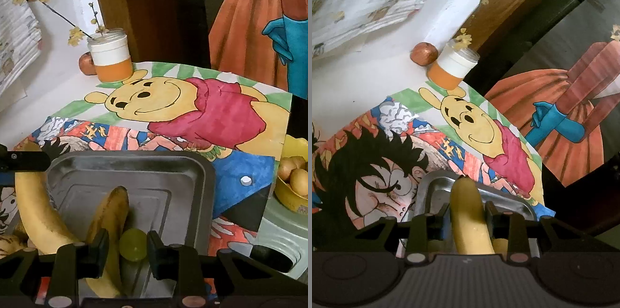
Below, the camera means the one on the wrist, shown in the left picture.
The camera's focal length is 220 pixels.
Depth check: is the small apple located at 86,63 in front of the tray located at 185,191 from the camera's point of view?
no

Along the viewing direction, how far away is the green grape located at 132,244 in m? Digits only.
0.165

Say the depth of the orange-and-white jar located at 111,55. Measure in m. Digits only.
0.414

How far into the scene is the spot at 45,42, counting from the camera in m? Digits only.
0.432

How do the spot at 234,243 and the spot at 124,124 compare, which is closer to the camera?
spot at 234,243

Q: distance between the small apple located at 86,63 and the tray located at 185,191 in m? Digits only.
0.411

